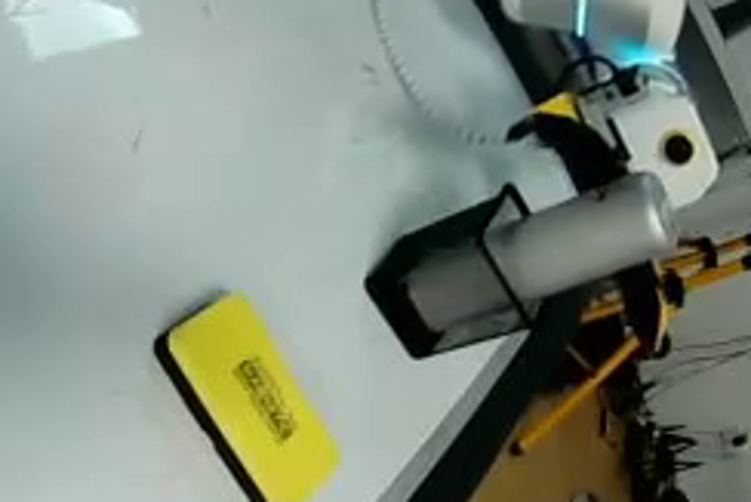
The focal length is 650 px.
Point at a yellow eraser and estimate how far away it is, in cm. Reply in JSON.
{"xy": [220, 358], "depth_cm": 31.2}
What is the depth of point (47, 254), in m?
0.29
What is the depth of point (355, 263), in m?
0.44
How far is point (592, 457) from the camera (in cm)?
221.2
